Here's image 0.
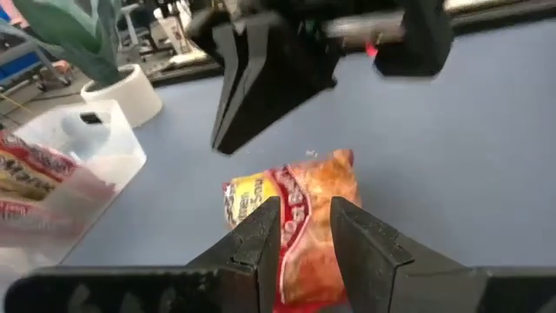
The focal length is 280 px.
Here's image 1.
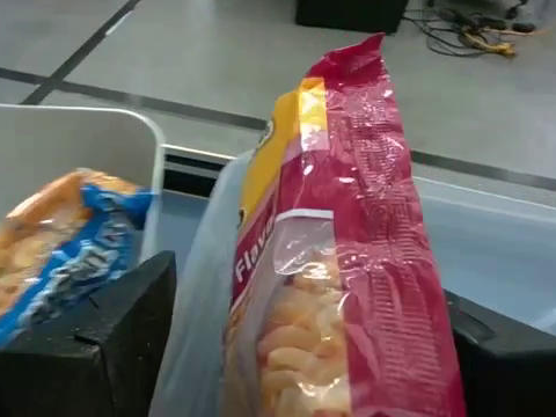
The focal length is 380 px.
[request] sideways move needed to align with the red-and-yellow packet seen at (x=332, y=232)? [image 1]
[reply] Right 0.8 cm
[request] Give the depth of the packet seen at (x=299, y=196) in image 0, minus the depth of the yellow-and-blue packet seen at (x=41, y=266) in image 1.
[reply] 5.2 cm
